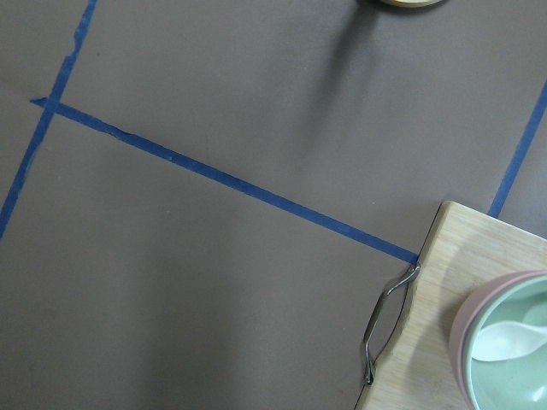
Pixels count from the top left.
So is the point at <20, 351> further from the camera than 66cm, would you say?
a) No
b) Yes

a

Depth reading at the point at <434, 113>?
a) 24.5cm
b) 35.4cm

b

Tell me if the point at <131, 313> is beyond 90cm from the camera.
a) No
b) Yes

a

